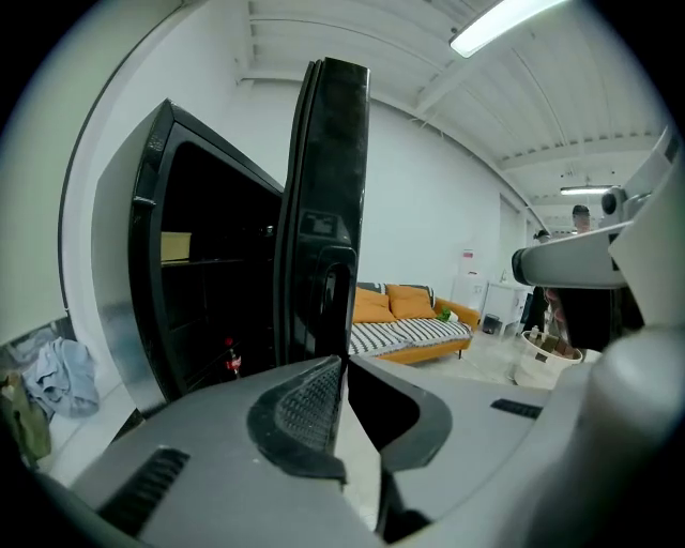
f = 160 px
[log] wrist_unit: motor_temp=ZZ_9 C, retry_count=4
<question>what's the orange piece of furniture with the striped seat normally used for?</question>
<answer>sitting or lounging</answer>
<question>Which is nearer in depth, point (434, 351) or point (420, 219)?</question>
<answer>point (434, 351)</answer>
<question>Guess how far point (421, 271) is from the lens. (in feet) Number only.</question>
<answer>5.7</answer>
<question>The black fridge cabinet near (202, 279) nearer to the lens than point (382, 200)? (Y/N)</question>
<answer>Y</answer>
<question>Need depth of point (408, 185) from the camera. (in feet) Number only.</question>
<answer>5.1</answer>
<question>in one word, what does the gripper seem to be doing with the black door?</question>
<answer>opening</answer>
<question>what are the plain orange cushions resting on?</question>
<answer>the orange cushions are on the sofa with the striped seat.</answer>
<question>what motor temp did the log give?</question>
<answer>the log gives a motor temp of ZZ_9 C.</answer>
